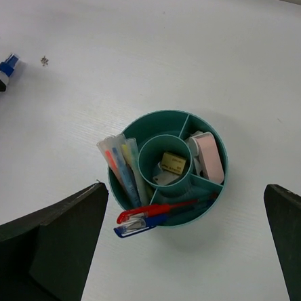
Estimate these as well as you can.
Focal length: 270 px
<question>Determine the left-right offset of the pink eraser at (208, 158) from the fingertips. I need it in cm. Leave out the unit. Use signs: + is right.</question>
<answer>2.9</answer>
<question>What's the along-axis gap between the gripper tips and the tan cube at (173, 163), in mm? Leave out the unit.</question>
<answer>141</answer>
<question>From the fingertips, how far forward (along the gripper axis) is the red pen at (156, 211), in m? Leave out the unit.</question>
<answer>0.067</answer>
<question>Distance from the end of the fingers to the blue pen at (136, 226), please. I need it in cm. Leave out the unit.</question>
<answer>15.8</answer>
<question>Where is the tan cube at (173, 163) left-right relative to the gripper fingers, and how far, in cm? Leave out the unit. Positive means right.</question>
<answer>-1.6</answer>
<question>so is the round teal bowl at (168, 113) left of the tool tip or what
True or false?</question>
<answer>True.</answer>
